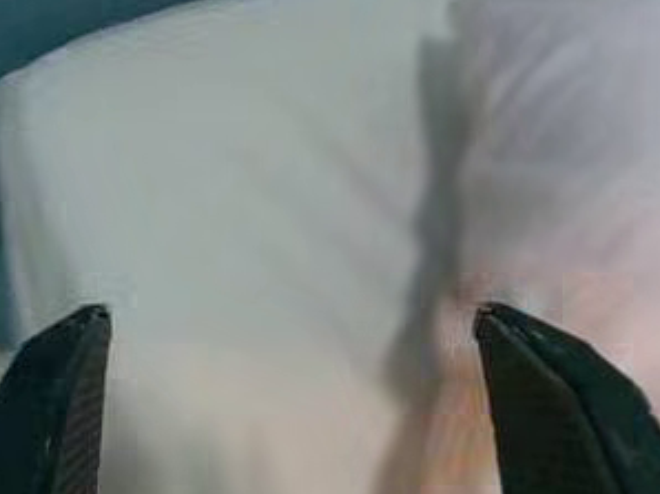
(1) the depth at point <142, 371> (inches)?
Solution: Estimated at 16.4 in.
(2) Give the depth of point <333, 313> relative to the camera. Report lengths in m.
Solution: About 0.448 m from the camera.
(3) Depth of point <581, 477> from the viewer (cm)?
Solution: 8.7 cm, roughly.
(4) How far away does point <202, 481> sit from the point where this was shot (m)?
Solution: 0.384 m, roughly.
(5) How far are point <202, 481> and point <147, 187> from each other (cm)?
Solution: 17.7 cm
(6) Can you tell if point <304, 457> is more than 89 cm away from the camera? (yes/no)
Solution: No
